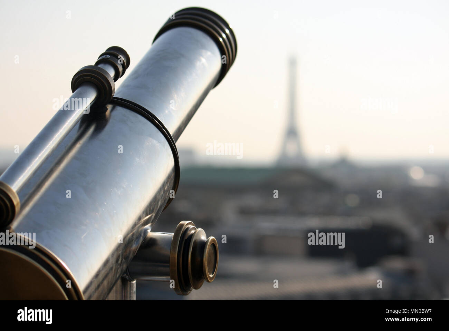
Quick check: how far is the telescope lens hood seen at column 209, row 28 from the spot at column 175, row 98?
A: 61 millimetres B: 133 millimetres C: 291 millimetres D: 632 millimetres
B: 133 millimetres
the camera and the telescope lens hood more than 800 millimetres apart?
A: Yes B: No
A: Yes
What's the length of the vector from the spot at column 117, row 253 to the spot at column 54, row 188?
A: 52 millimetres B: 165 millimetres C: 29 millimetres D: 93 millimetres
D: 93 millimetres
What distance separates the spot at column 110, row 174 from the camera?
A: 512 millimetres B: 849 millimetres
B: 849 millimetres
Can you tell how far the spot at column 175, row 98 is from the camera?
A: 985 millimetres B: 1863 millimetres C: 6661 millimetres D: 3522 millimetres
A: 985 millimetres
What's the distance from my viewpoint to the spot at column 117, row 253?
A: 449 millimetres B: 840 millimetres
B: 840 millimetres
